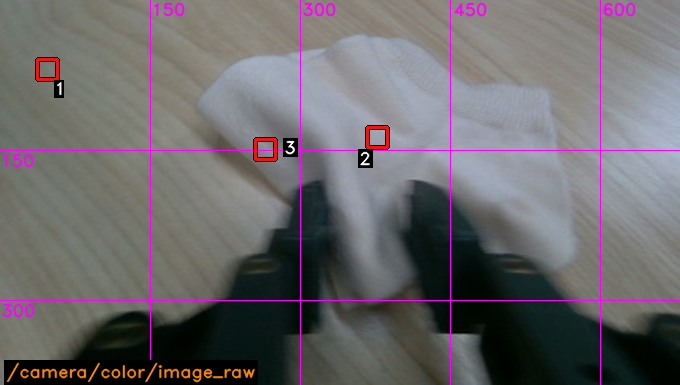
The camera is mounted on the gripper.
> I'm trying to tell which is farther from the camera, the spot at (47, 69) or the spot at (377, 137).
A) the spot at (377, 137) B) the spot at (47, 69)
B) the spot at (47, 69)
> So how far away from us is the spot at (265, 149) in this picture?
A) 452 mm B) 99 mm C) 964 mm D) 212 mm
B) 99 mm
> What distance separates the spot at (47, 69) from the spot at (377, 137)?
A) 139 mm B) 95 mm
A) 139 mm
